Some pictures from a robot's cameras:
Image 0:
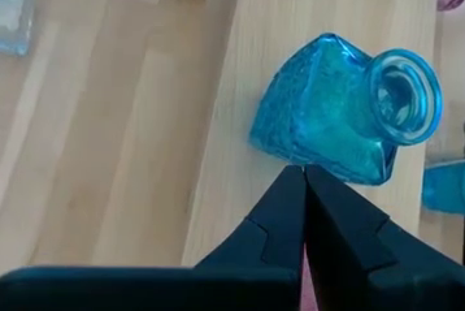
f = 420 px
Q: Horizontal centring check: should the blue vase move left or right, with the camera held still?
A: left
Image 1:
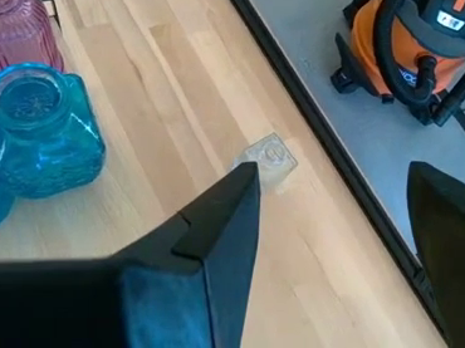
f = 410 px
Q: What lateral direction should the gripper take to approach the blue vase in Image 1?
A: left
